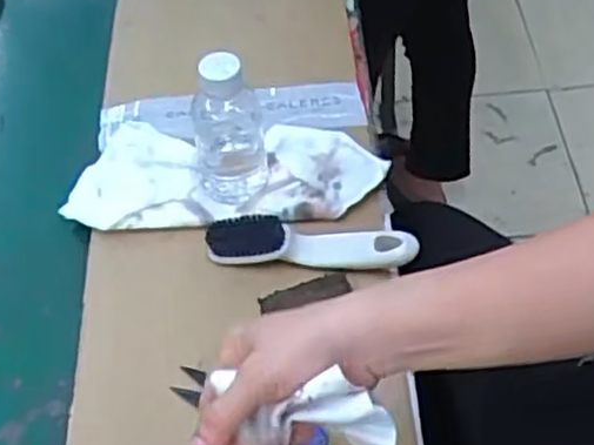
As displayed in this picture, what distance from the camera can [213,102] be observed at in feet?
1.975

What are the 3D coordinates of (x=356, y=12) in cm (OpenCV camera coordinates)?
(6.2, -21.7, 82.6)

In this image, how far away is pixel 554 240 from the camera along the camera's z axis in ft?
1.431

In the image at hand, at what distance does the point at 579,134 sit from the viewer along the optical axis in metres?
1.670

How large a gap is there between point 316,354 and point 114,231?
0.951 ft

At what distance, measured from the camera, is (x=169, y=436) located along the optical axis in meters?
0.559

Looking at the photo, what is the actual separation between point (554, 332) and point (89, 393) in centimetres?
33.7

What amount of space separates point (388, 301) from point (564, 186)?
1256 millimetres

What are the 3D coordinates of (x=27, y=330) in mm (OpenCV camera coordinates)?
(-224, 90, 654)

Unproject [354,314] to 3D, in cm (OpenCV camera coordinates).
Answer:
(3.0, 4.9, 42.4)

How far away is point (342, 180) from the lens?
66.6 centimetres

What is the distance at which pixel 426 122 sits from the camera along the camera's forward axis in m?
1.389

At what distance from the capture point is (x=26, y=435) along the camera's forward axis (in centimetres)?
59.6

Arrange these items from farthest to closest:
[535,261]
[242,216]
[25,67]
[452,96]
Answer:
[452,96]
[25,67]
[242,216]
[535,261]

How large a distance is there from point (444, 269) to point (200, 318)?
240mm

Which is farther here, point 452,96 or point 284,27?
point 452,96

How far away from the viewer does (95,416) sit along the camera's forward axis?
57.2 centimetres

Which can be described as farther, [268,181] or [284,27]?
[284,27]

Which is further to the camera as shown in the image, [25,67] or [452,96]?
[452,96]

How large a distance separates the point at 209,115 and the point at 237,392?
10.47 inches

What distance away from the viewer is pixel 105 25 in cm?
91.8

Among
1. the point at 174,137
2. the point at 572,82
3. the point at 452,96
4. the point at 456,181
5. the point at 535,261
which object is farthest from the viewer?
the point at 572,82

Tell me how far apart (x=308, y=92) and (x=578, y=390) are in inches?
14.57
